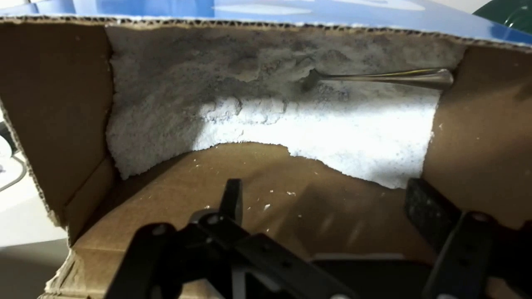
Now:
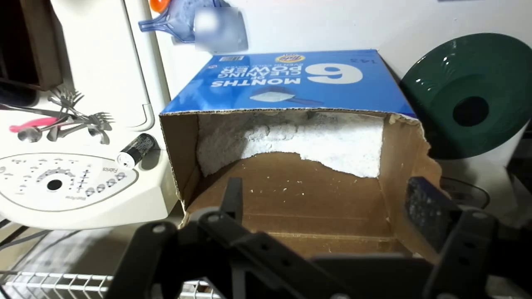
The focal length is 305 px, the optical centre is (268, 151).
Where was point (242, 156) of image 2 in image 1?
[195, 146]
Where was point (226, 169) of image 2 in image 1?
[164, 166]
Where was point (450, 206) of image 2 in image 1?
on the gripper
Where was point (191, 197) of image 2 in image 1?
[89, 219]
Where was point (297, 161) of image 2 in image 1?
[284, 159]
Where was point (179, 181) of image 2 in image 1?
[54, 190]
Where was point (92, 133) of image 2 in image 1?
out of view
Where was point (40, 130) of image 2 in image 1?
out of view
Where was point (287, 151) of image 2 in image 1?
[267, 142]
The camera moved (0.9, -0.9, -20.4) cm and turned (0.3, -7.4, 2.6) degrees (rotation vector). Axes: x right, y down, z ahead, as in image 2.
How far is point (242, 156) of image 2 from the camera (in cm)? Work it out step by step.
In image 1: (195, 146)
Lens distortion: small
With the camera's turn undone = (195, 146) rotated by (-0.3, 7.4, -2.6) degrees = (235, 150)
Disparity in x = 235 − 242 = -7 px, too small to triangulate
Depth by eye ≈ 54.8 cm
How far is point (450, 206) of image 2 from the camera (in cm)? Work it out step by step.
In image 1: it moves with the camera, so can't triangulate
Depth by eye ≈ 12.7 cm
